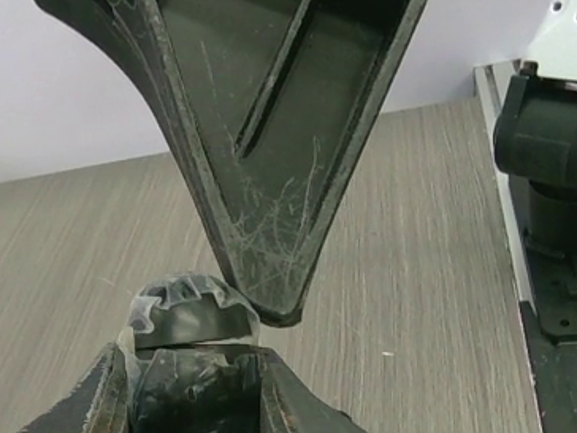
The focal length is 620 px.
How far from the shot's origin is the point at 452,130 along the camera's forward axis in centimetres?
69.3

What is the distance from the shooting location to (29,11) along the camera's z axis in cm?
75.4

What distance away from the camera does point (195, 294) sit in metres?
0.105

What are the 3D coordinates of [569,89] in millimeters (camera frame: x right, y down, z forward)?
(173, -77, 421)

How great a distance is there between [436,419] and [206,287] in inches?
14.09

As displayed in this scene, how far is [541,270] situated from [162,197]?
0.424 m

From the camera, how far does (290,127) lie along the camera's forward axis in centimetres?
14.2

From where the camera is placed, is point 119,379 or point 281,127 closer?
point 119,379

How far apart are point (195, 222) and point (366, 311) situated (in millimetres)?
242

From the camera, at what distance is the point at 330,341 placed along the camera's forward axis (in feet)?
1.635

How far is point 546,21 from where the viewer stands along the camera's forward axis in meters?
0.428

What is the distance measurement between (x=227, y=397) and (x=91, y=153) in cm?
83.7

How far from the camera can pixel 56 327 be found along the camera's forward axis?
0.596 m

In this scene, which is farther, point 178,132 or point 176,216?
point 176,216

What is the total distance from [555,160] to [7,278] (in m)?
0.571

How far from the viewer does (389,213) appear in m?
0.609

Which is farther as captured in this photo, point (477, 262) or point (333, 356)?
point (477, 262)

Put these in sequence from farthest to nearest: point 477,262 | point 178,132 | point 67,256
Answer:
point 67,256
point 477,262
point 178,132

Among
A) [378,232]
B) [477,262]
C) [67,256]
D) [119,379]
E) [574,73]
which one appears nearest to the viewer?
[119,379]

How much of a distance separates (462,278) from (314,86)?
0.405 m

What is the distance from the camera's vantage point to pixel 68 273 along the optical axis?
66.3 centimetres

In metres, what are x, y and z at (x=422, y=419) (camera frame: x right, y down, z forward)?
(0.091, 0.138, 0.425)

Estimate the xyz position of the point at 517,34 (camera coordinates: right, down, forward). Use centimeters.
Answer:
(24.5, -19.5, 73.2)
